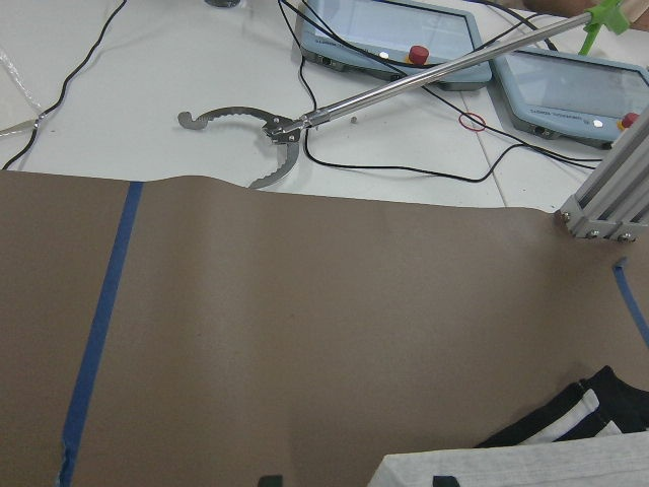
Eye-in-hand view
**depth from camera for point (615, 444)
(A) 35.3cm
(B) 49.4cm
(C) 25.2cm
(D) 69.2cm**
C

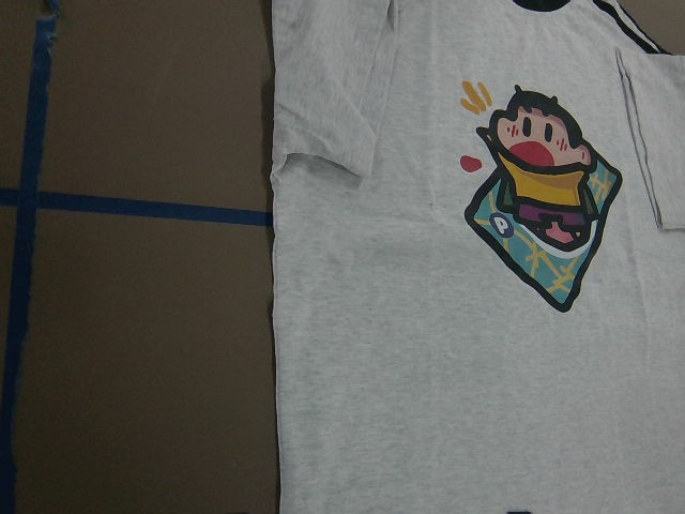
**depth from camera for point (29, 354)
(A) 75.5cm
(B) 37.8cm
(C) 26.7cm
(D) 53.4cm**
C

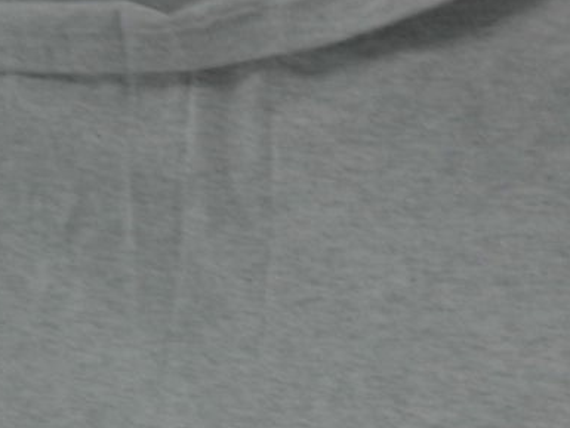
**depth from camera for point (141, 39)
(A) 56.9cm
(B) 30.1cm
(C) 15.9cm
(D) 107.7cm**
B

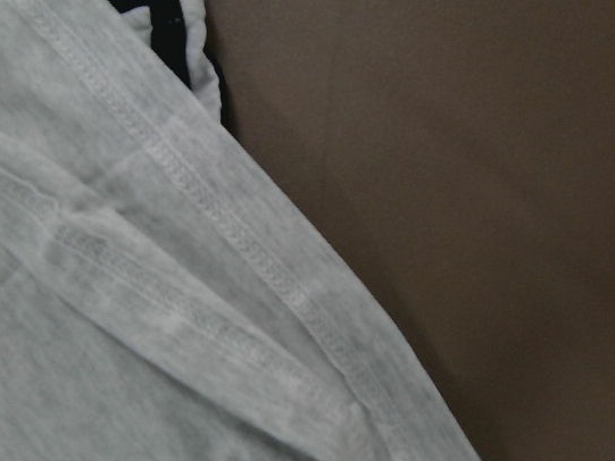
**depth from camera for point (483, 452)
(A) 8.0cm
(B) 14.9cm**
B

